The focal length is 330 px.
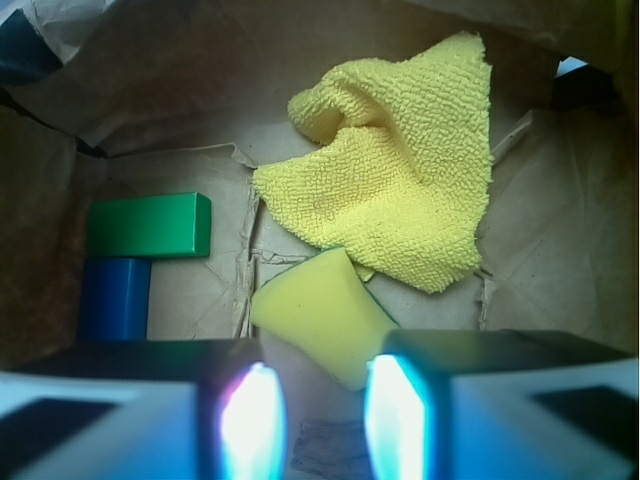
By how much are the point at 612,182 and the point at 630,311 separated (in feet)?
0.184

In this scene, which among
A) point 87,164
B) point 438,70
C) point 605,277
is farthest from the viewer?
point 87,164

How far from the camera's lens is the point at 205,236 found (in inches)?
6.39

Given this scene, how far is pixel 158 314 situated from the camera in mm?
166

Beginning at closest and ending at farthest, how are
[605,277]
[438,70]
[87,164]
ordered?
[438,70], [605,277], [87,164]

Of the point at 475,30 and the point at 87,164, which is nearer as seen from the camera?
the point at 475,30

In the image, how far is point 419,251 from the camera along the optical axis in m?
0.124

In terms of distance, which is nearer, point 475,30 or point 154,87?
point 475,30

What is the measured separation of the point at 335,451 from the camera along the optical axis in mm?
142

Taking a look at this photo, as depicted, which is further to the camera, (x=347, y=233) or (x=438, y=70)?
(x=347, y=233)

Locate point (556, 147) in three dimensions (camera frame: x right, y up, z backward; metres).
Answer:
(0.115, 0.044, -0.142)

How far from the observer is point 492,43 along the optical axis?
0.125 m

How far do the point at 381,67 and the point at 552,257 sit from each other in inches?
4.40

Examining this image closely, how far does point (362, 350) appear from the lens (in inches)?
5.07

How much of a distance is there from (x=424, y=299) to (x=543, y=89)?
0.364 ft

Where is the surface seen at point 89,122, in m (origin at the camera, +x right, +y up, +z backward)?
(-0.103, 0.058, -0.151)

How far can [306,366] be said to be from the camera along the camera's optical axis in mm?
152

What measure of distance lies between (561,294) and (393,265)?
3.16 inches

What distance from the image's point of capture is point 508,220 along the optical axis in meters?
0.146

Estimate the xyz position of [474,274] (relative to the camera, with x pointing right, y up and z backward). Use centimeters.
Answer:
(7.7, -1.4, -14.7)

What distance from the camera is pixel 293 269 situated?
139mm

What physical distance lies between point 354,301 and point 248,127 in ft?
0.346

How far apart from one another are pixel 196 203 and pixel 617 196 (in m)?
0.189
